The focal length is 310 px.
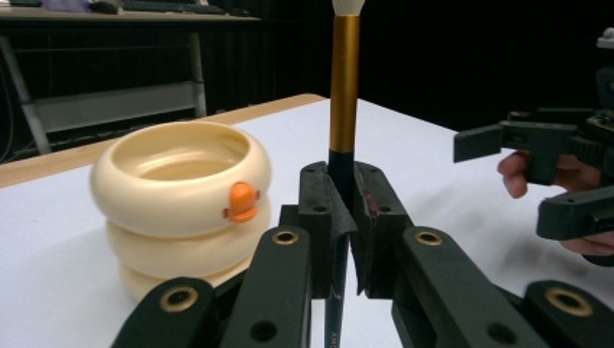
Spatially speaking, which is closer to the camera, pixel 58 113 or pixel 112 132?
pixel 58 113

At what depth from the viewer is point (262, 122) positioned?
1.585 feet

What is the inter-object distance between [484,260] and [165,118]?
1927 millimetres

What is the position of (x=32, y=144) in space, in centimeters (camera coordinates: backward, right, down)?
(-144.1, -126.6, -13.6)

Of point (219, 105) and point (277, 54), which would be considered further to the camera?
point (219, 105)

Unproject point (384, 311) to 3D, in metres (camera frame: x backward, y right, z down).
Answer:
(-0.215, 0.054, 0.095)

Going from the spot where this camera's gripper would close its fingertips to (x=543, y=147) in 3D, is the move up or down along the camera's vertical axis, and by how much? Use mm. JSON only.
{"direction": "up", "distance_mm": 26}

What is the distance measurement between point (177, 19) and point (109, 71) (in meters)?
0.57

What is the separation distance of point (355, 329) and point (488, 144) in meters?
0.17

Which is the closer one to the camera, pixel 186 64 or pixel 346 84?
pixel 346 84

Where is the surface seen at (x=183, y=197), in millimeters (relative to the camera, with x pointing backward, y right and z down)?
(-154, -60, 12)

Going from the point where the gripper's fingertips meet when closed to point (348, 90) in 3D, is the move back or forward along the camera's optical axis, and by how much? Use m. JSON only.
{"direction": "back", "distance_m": 0.018}

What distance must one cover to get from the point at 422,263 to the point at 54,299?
24.2cm

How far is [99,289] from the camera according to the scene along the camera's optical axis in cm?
21.2

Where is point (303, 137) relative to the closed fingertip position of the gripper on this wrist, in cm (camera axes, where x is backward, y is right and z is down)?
(-33.8, -1.4, -5.9)

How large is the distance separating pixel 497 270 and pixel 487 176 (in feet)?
0.57

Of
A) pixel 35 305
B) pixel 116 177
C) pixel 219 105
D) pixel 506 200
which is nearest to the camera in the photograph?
pixel 116 177

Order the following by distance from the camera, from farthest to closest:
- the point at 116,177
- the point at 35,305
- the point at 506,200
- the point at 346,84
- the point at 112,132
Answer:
the point at 112,132 > the point at 506,200 > the point at 35,305 > the point at 116,177 > the point at 346,84

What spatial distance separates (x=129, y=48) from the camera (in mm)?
1412

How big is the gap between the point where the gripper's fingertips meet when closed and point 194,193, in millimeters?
78

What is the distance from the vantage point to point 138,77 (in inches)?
58.37

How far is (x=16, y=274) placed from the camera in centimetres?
21.6

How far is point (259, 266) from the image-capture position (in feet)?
0.20

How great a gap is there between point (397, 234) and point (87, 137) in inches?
81.80

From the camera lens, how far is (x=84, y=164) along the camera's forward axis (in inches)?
14.84

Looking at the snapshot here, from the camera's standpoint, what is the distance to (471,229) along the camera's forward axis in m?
0.30

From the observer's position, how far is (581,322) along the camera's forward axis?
5.0cm
